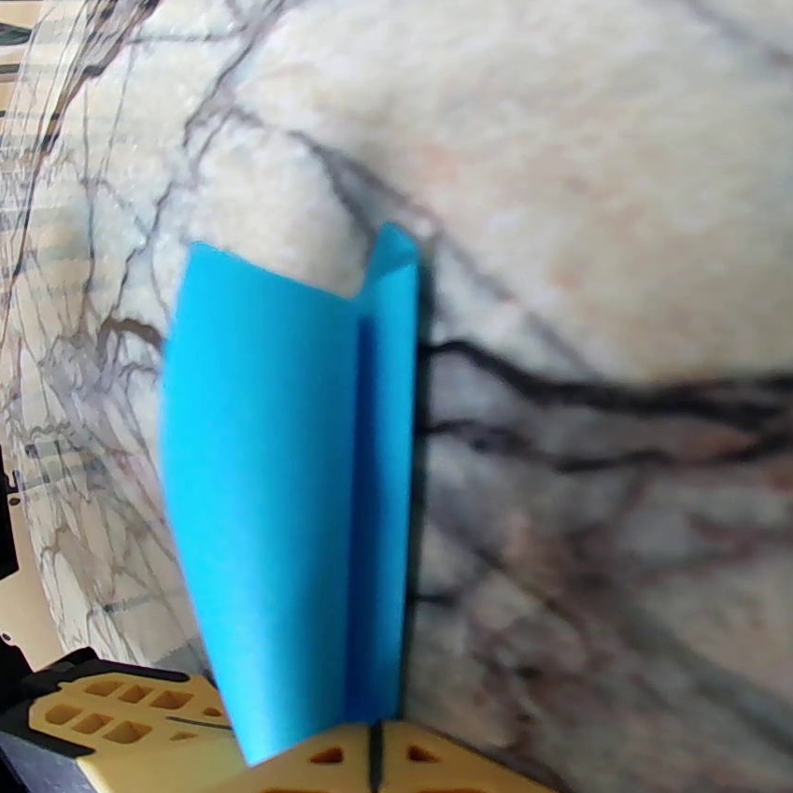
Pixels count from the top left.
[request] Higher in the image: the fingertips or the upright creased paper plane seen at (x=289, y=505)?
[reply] In the image, the upright creased paper plane seen at (x=289, y=505) appears higher than the fingertips.
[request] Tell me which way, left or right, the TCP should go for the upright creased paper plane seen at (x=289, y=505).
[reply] Confirmed: left.
